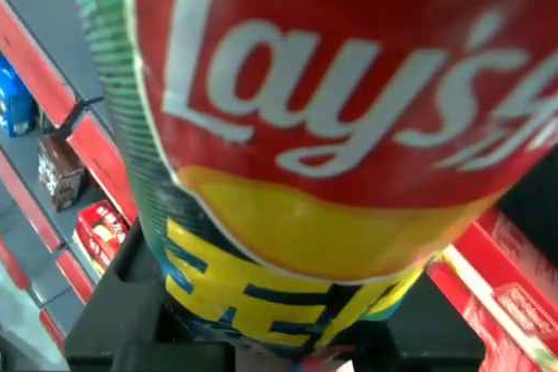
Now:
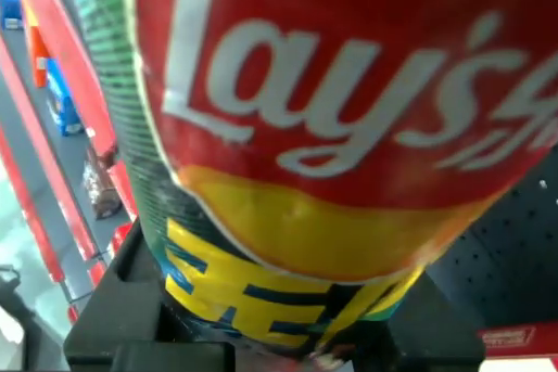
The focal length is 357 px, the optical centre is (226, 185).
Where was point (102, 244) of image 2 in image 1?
[67, 234]
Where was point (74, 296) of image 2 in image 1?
[42, 299]
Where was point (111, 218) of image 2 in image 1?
[72, 207]
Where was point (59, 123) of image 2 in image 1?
[5, 124]
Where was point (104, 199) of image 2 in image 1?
[62, 187]
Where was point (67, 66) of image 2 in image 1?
[11, 51]
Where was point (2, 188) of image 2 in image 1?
out of view
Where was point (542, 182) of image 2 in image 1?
hidden
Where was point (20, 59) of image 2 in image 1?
out of view
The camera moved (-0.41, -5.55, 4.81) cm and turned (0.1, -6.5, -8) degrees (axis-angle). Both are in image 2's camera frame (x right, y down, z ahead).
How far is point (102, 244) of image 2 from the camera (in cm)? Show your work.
Match in image 1: (67, 234)
Lens distortion: small
Corrected for the turn = (67, 234) rotated by (-0.1, 6.5, 8) degrees = (108, 214)
Parallax in y = 214 - 244 = -30 px
Pixels from centre = 214 - 185 = 29 px
Depth = (focal length × move down - pixels from centre × move ahead) / parallax = (357 × (-5.55) - 29 × 4.81) / (-30) = (-1981.35 - 139.49) / (-30) = -2120.84 / (-30) = 70.7 cm
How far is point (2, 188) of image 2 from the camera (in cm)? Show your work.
Match in image 1: out of view, so can't triangulate
Estimated depth ≈ 112.3 cm
